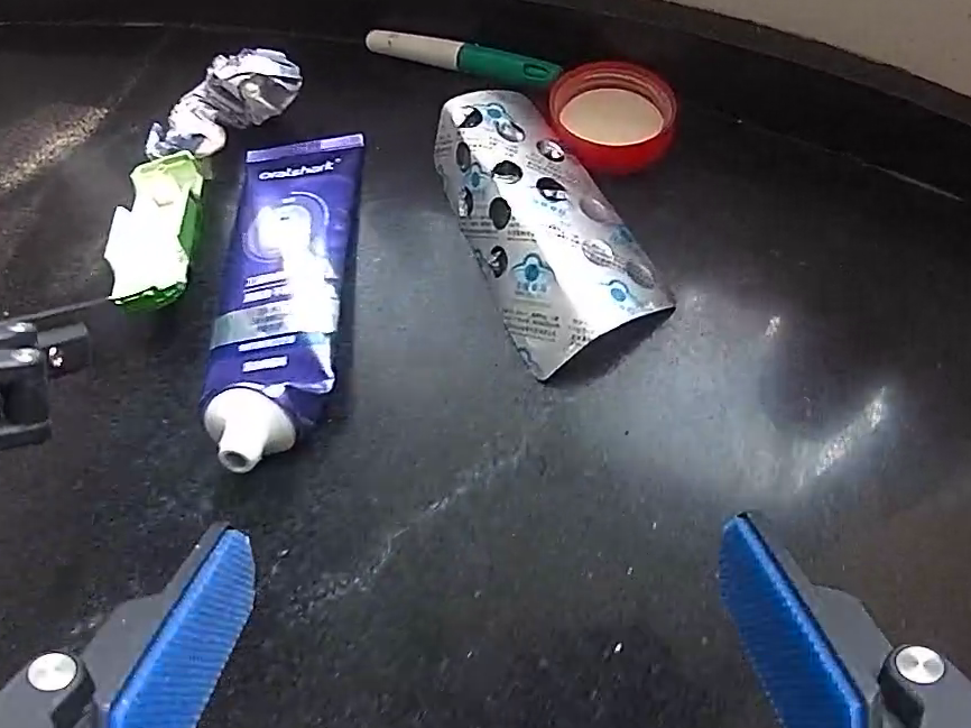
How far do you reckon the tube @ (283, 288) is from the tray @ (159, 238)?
Straight-line distance, the tube to the tray: 2.3 in.
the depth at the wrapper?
The wrapper sits 10.4 in from the camera.
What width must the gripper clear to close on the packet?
The width of the packet is 2.1 in.
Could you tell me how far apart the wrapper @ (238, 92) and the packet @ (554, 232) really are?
The packet lies at a distance from the wrapper of about 6.0 in.
